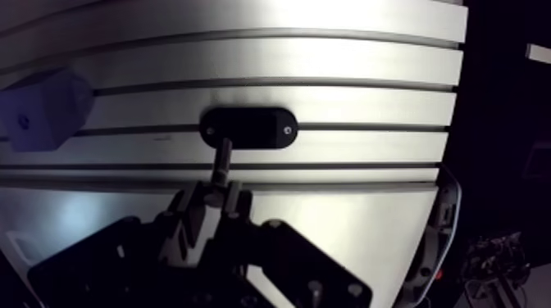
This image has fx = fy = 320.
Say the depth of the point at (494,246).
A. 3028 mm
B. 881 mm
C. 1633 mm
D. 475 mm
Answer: C
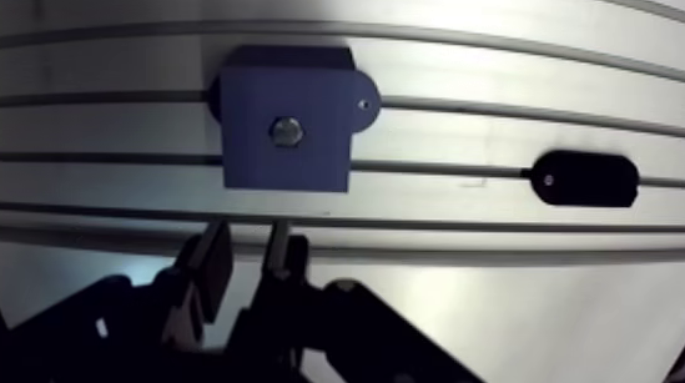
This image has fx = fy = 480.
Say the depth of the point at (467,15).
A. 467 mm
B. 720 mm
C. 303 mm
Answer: C
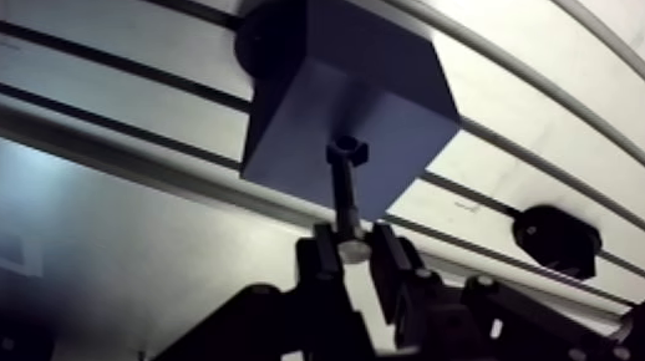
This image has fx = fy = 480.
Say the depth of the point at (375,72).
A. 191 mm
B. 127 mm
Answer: A
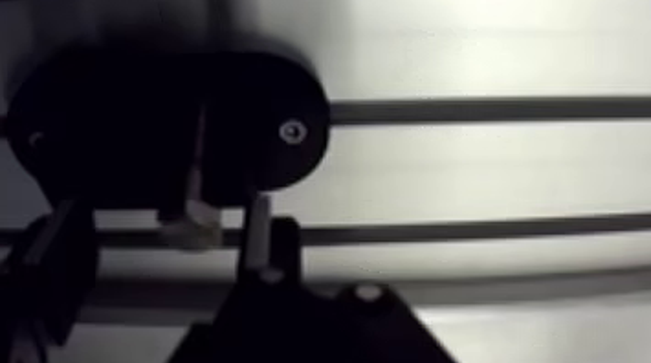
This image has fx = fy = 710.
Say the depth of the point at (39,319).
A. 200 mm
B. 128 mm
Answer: B
